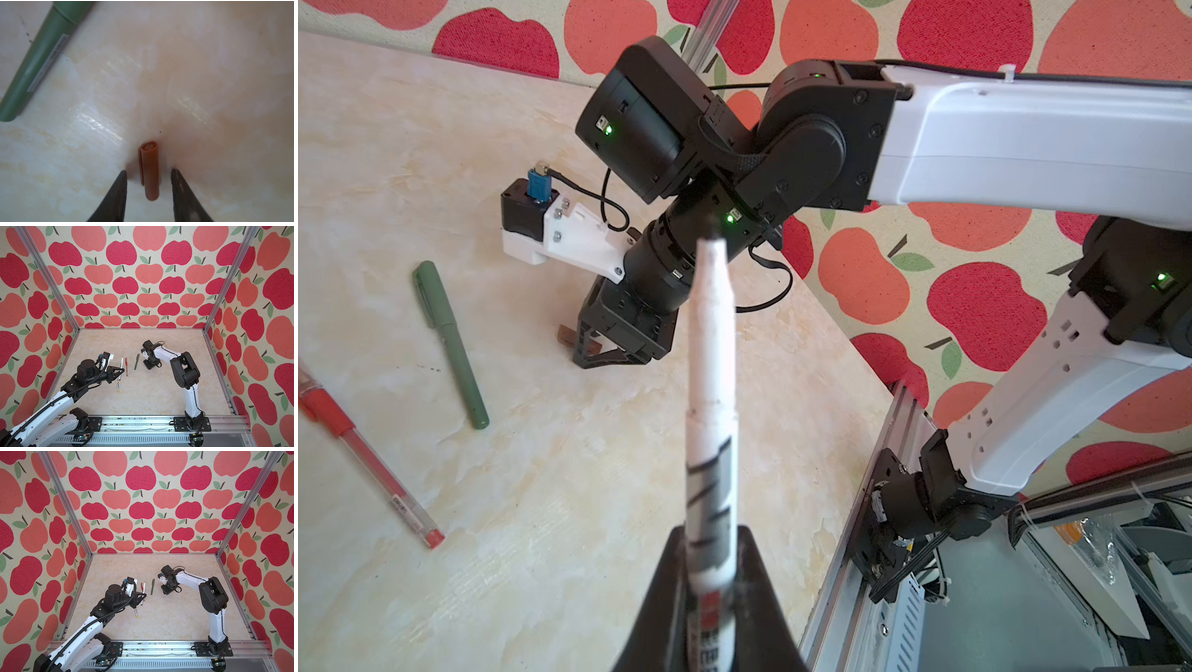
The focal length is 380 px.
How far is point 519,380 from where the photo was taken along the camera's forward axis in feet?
0.955

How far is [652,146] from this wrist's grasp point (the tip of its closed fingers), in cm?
17.4

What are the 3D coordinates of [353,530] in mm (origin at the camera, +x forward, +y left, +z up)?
(192, 220, -102)

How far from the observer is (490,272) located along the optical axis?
0.321 m

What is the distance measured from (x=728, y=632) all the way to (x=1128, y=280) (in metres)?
0.334

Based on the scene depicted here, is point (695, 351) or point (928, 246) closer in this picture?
point (695, 351)

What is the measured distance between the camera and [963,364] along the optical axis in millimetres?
714

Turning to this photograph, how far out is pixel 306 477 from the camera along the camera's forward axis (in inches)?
7.43

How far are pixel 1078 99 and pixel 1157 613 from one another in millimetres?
1357

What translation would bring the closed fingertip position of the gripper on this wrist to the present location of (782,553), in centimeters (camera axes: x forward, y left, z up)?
(28.1, -4.4, -15.0)

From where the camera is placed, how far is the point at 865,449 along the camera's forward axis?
569 millimetres

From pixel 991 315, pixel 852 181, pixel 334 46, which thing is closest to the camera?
pixel 852 181

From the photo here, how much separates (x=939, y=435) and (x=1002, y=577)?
352mm

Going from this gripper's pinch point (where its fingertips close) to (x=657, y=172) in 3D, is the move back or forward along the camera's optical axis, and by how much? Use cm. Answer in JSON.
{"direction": "forward", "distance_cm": 10.1}

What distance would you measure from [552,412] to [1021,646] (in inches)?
27.17

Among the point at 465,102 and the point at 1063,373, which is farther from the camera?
the point at 465,102

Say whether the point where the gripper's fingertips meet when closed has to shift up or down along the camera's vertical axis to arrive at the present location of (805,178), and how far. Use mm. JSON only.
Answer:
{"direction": "up", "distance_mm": 122}

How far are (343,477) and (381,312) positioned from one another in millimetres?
110

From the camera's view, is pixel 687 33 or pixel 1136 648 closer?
pixel 687 33

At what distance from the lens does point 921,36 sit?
595 mm

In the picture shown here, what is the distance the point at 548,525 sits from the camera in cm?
25.7

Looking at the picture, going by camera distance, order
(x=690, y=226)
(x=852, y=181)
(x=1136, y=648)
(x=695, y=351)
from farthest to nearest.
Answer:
(x=1136, y=648) > (x=690, y=226) > (x=852, y=181) > (x=695, y=351)

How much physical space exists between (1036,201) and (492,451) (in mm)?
360

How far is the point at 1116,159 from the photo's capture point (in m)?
0.187

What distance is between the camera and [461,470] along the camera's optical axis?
23.7 centimetres

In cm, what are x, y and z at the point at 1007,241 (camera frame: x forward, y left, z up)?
(62.8, -40.6, 13.9)

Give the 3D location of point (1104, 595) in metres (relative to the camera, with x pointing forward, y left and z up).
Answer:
(0.750, -0.641, -0.436)
